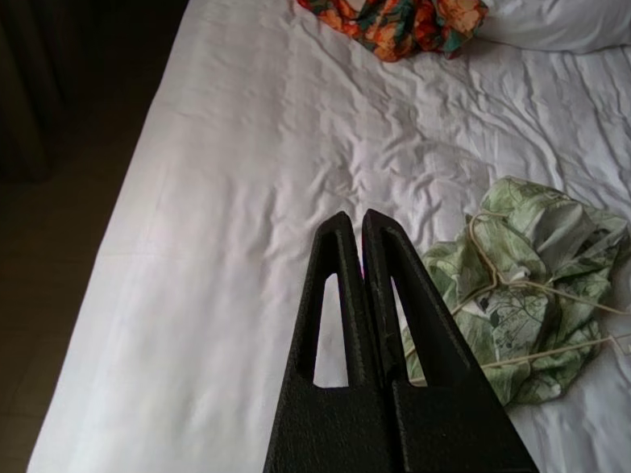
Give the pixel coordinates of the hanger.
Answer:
(554, 291)

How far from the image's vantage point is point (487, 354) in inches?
26.29

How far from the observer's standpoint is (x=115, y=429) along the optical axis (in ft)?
1.881

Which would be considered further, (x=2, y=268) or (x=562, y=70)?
(x=2, y=268)

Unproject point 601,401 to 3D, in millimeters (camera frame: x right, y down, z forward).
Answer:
(384, 222, 688)

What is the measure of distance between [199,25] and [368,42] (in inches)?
13.39

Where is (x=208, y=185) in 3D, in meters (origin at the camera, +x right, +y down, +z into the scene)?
(-0.167, -0.078, 0.806)

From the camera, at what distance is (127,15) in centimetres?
200.4

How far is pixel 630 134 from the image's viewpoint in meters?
1.022

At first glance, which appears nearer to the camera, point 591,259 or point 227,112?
point 591,259

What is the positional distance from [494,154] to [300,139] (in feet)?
1.153

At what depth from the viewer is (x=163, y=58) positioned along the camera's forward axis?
189.6 cm

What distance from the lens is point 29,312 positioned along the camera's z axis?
4.145ft

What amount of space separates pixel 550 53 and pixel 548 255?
61.8cm

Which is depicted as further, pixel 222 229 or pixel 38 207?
pixel 38 207

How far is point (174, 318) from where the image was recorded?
26.20 inches

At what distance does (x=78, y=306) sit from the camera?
1.281 meters

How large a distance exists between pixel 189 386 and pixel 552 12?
3.378 feet
